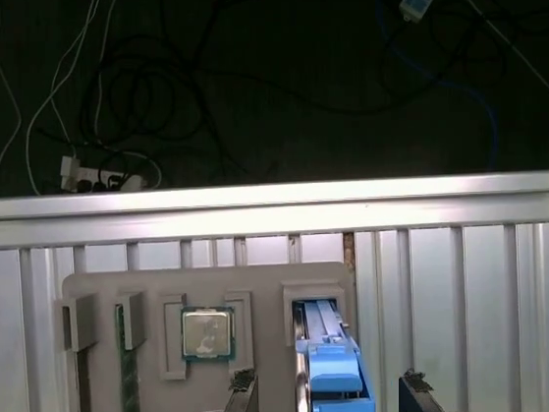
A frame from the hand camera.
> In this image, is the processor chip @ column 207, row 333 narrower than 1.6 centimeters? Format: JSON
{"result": false}
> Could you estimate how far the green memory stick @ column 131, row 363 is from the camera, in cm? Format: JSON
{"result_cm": 26.5}
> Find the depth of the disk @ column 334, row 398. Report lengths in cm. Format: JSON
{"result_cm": 12.8}
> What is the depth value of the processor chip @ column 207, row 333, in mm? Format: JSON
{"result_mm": 262}
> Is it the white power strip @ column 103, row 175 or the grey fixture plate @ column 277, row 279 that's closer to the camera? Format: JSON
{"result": "grey fixture plate"}
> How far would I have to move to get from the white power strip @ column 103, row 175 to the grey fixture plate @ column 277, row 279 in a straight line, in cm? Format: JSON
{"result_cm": 99.3}
